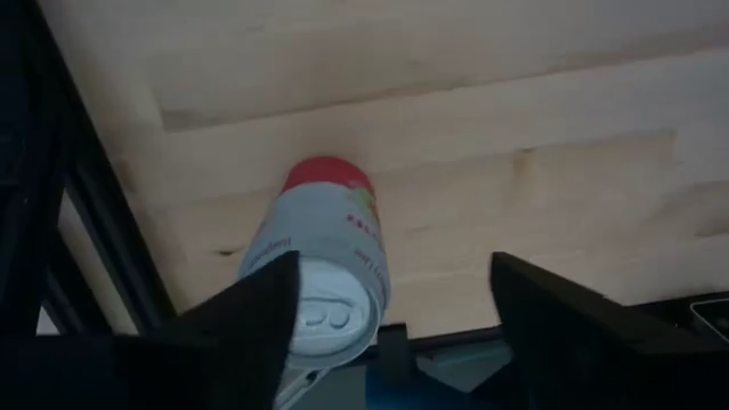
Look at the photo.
### quick q: the spot at pixel (709, 259) under 10 centimeters from the cam? True or false?
false

### Do you think the spot at pixel (175, 79) or the spot at pixel (122, 347) is closer to the camera?
the spot at pixel (122, 347)

### Along the viewing direction, how far away is the spot at pixel (42, 242)? A rough figure will do.
approx. 18 centimeters

### closer one? the spot at pixel (590, 266) / the spot at pixel (293, 32)
the spot at pixel (293, 32)

### If you stretched a string from the spot at pixel (175, 79) straight to the spot at pixel (293, 32), how long would it be? A rough figure will do.
approx. 8 centimeters

### how far the spot at pixel (235, 195) from the spot at pixel (122, 347)
A rough figure will do.
approx. 22 centimeters

### Tell me how far it is between the spot at pixel (590, 266) and the spot at pixel (709, 259). A rough figure will do.
approx. 9 centimeters

### What depth does the camera see the spot at pixel (235, 195) at? A rough figure will do.
approx. 25 centimeters

